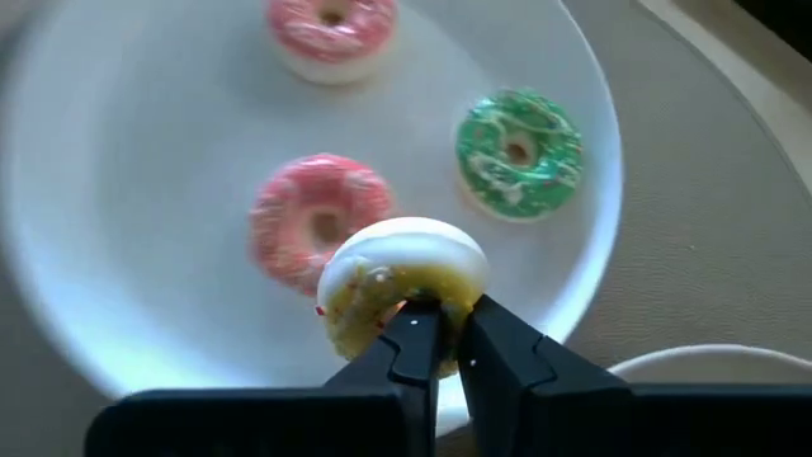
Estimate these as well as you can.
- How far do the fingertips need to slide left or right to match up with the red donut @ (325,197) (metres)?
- For the red donut @ (325,197): 0.036 metres to the left.
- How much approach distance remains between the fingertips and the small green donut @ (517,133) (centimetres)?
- Looks like 3.8 centimetres.
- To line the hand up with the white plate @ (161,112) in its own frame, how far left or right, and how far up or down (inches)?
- Aligning the claw with the white plate @ (161,112) in the end effector's frame takes 3.7 inches to the left and 1.7 inches up.
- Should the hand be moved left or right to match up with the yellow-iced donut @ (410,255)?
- Looks like left.
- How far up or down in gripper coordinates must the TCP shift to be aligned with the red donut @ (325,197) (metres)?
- The up/down offset of the red donut @ (325,197) from the tool axis, in the gripper's frame, is 0.023 metres up.
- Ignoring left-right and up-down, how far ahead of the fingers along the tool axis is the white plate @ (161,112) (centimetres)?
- Roughly 4.5 centimetres ahead of the tips.
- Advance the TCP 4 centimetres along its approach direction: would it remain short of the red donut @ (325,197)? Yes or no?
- no
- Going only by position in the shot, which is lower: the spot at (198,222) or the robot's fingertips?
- The robot's fingertips are lower in the shot.
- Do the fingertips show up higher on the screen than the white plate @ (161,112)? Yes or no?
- No.
